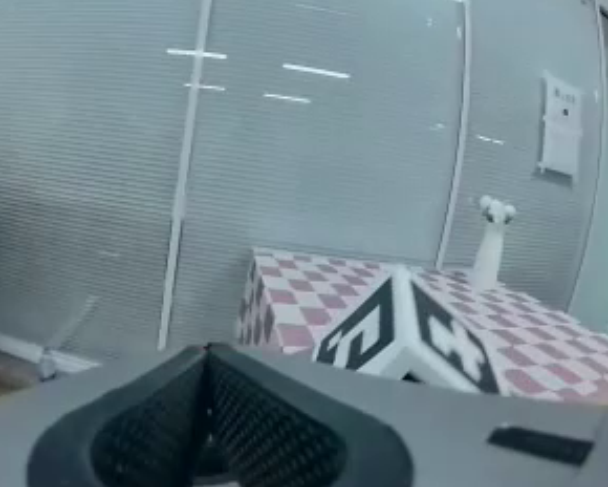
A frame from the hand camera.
depth reading for the spot at (59,255):
1.017m
depth reading for the spot at (439,208):
1.343m
depth reading for the spot at (158,82):
0.946m
depth reading for the spot at (32,158):
0.888m
depth reading for the spot at (340,103):
1.135m
depth reading for the spot at (349,137):
1.175m
